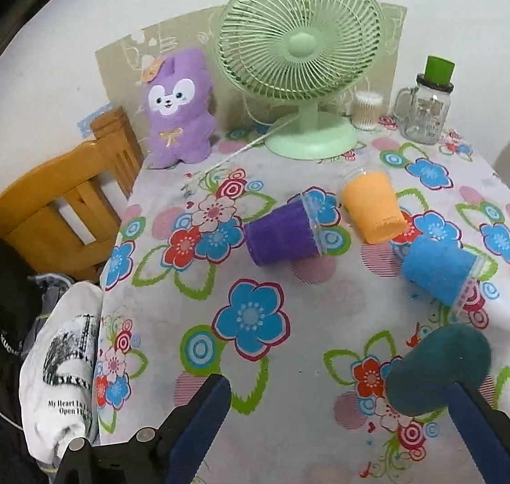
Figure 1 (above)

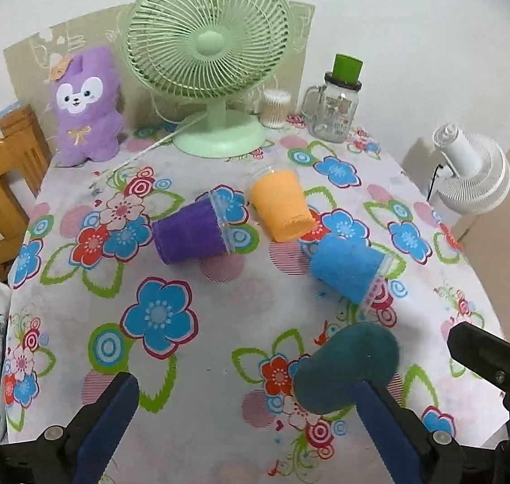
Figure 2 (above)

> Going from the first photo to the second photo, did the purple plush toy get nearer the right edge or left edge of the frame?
left edge
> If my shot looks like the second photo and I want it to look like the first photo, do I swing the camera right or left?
left
